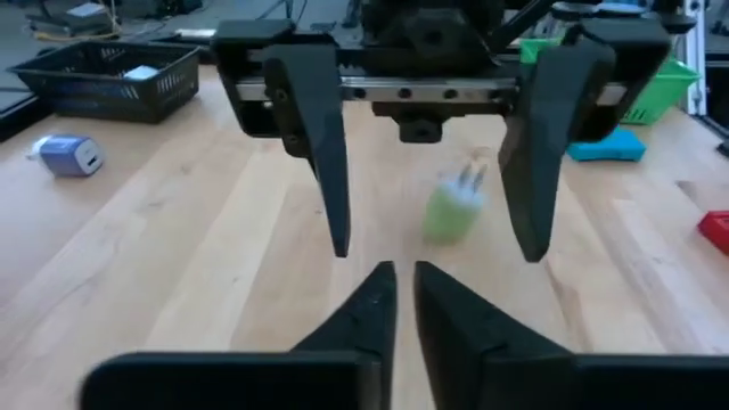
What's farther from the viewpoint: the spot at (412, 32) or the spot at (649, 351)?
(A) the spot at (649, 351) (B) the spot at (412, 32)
(A) the spot at (649, 351)

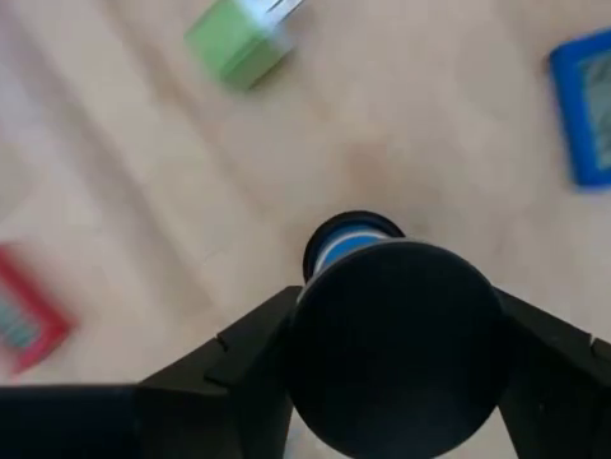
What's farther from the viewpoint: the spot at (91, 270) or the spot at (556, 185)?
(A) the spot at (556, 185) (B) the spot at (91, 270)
(B) the spot at (91, 270)

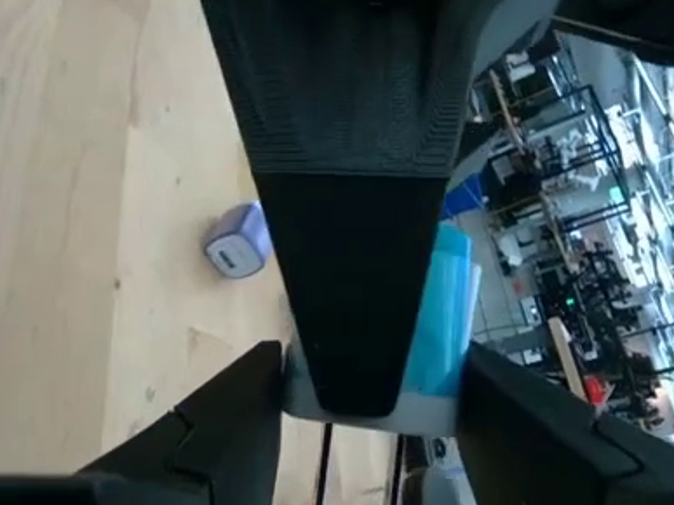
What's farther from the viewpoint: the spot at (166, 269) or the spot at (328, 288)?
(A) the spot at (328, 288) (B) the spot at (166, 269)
(B) the spot at (166, 269)

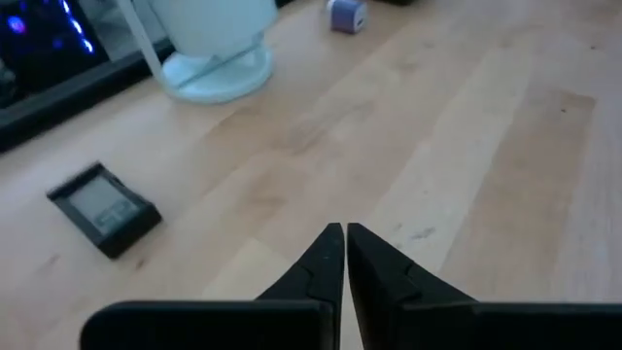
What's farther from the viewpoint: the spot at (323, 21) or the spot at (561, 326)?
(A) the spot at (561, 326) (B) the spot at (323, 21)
(B) the spot at (323, 21)

